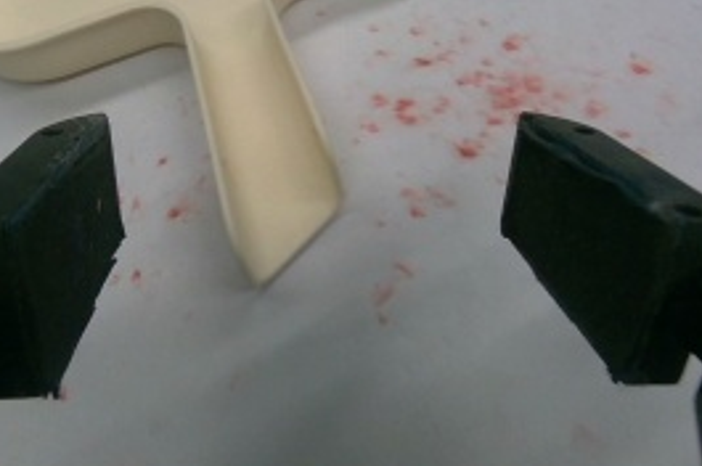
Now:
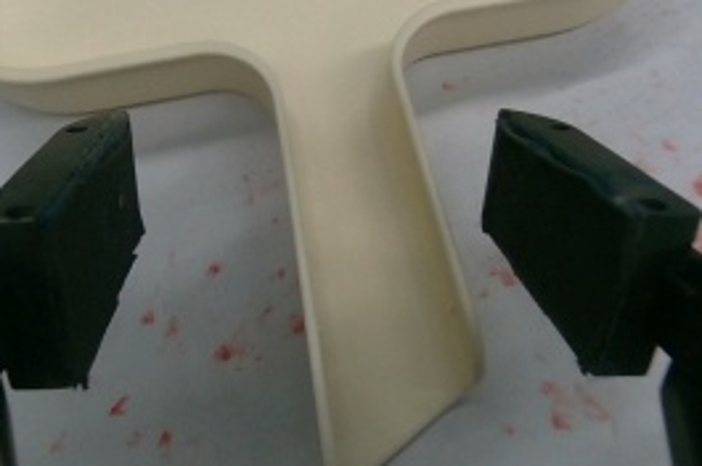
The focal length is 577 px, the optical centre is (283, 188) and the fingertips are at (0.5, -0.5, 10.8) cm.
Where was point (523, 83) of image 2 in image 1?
[374, 2]
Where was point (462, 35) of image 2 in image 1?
out of view
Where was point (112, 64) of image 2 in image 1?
[70, 26]
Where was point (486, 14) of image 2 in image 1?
out of view
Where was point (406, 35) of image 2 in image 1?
out of view
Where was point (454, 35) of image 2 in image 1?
out of view
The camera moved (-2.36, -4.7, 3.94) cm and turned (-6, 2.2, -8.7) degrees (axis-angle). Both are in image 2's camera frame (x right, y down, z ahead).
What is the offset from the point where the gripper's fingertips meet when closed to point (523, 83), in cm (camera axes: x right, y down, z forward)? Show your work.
Same point in image 1: (374, 2)
Lens distortion: small
Without the rotation = (374, 2) rotated by (6, -2.2, 8.7) degrees = (387, -51)
Parallax in x = 387 - 523 = -136 px
Pixels from centre = 387 - 283 = 104 px
Depth = (focal length · move right - pixels from centre · move ahead) / parallax = (577 · (-2.36) - 104 · 3.94) / (-136) = (-1361.72 - 409.76) / (-136) = -1771.48 / (-136) = 13.0 cm
Right of the camera = (x - centre x) · depth / focal length = (523 - 283) · 13.0 / 577 = 5.4 cm
Down from the camera = (y - centre y) · depth / focal length = (83 - 188) · 13.0 / 577 = -2.4 cm
From the fingertips = (right, down, depth) - fingertips = (5.4, -2.4, 13.0) - (0.5, -0.5, 10.8) = (4.9, -1.9, 2.2) cm
Would closing now pinch that exact spot? no
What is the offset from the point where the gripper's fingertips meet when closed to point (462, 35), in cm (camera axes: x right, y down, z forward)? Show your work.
Same point in image 1: out of view, so can't triangulate
Estimated depth ≈ 12.7 cm
Right of the camera = (x - centre x) · depth / focal length = (462 - 283) · 12.7 / 577 = 3.9 cm
Down from the camera = (y - centre y) · depth / focal length = (35 - 188) · 12.7 / 577 = -3.4 cm
From the fingertips = (right, down, depth) - fingertips = (3.9, -3.4, 12.7) - (0.5, -0.5, 10.8) = (3.4, -2.9, 1.9) cm
Would closing now pinch that exact spot? no
